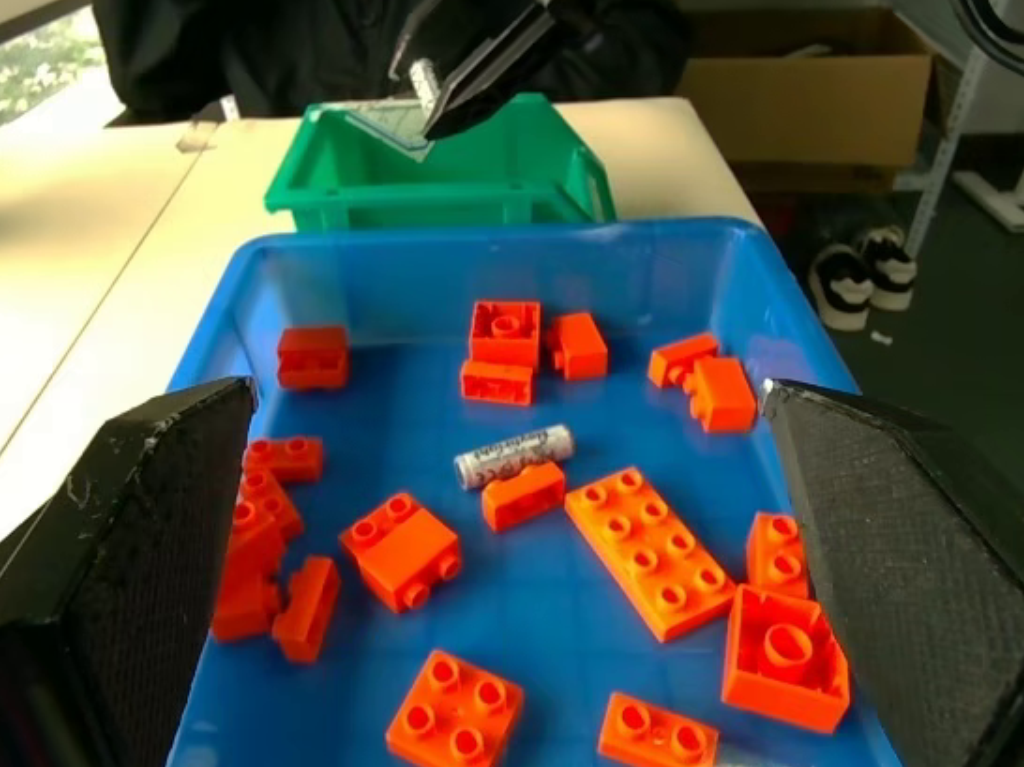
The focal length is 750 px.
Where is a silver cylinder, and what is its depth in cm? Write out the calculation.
Position in the image: (512, 454)
Edge pixels: (458, 474), (573, 437)
Span in pixels = √((573 − 458)² + (474 − 437)²) = 121 px
Actual span ≈ 4.6 cm
Distance from the camera = focal length × actual span / span in pixels = 750 × 4.6 / 121 = 28.5 cm
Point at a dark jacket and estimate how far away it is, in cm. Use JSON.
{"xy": [220, 4], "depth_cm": 81.0}
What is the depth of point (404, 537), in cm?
25.4
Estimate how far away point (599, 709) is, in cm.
21.6
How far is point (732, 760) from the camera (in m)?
0.202
